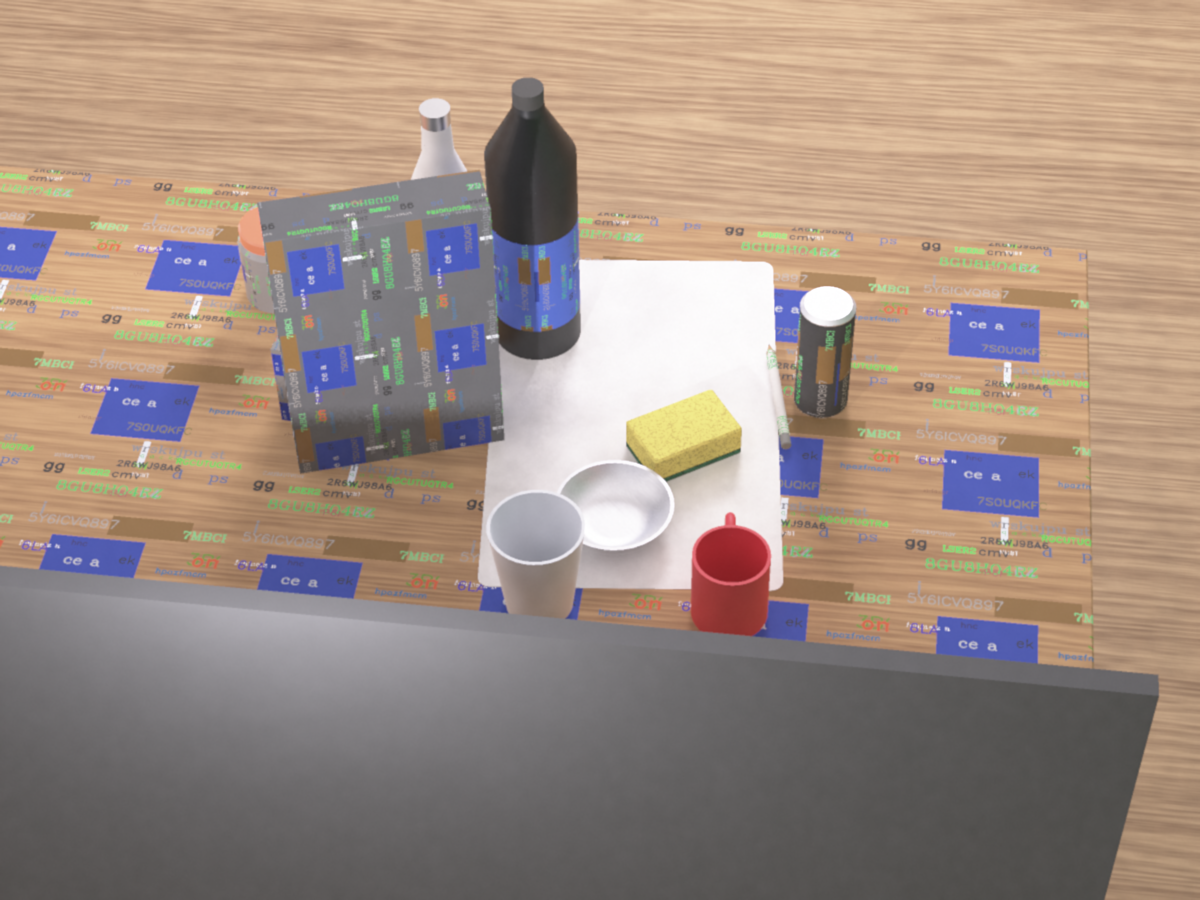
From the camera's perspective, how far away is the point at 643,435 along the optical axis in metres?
2.250

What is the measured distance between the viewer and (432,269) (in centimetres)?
211.3

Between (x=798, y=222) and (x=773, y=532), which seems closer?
(x=773, y=532)

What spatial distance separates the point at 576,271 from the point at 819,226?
4.022 ft

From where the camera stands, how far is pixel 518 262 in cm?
227.6

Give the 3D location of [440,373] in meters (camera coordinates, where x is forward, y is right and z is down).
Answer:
(2.210, -0.150, -0.072)

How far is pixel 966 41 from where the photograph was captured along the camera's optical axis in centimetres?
378.3

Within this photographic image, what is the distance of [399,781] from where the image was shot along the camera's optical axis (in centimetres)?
197.9

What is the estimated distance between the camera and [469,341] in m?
2.188

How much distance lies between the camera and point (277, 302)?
2.103m

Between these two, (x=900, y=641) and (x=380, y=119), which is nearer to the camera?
(x=900, y=641)

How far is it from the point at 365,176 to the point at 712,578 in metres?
1.657

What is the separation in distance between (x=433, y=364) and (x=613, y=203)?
1.369m

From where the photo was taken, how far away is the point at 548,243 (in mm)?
2259

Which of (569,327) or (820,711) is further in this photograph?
(569,327)

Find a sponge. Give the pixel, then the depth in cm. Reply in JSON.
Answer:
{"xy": [684, 436], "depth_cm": 224.9}

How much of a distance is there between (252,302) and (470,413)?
30.5 centimetres

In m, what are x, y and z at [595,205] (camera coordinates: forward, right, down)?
(3.523, -0.007, -0.365)

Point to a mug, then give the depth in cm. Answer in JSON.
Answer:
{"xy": [730, 580], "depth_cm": 216.6}
